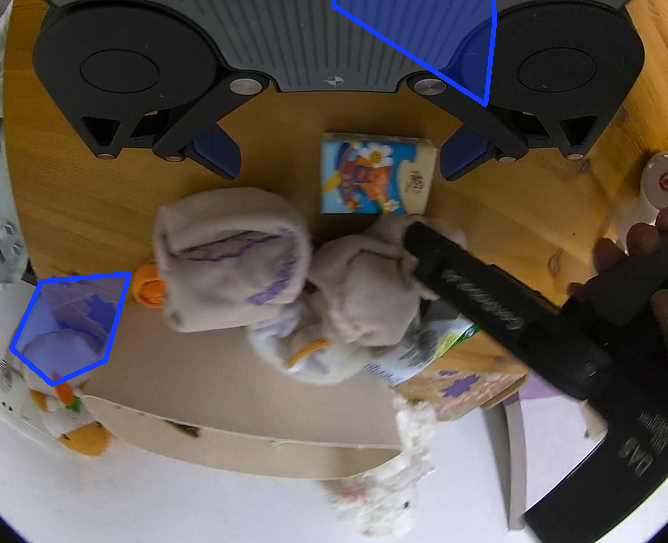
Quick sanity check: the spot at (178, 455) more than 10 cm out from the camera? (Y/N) Y
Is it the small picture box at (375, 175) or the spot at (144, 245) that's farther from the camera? The spot at (144, 245), by depth.
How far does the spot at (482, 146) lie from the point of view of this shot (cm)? It's 9.1 cm away.
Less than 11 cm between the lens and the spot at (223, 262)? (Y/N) N
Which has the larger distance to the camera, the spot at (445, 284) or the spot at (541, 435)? The more distant is the spot at (541, 435).
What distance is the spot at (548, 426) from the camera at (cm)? Roughly 47.8 cm from the viewpoint.
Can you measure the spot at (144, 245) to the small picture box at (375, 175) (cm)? I get 18.9 cm.
